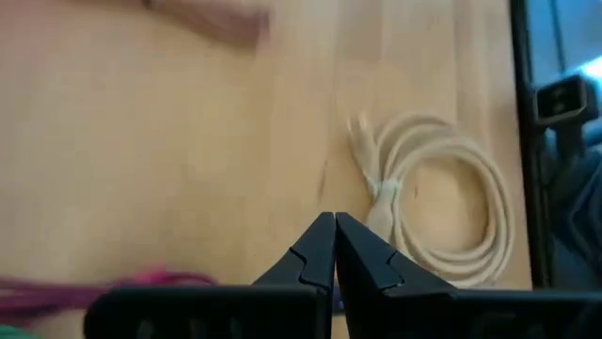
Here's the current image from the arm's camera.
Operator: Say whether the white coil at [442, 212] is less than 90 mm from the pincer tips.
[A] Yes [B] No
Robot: [B]
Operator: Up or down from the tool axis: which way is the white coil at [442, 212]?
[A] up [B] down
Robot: [B]
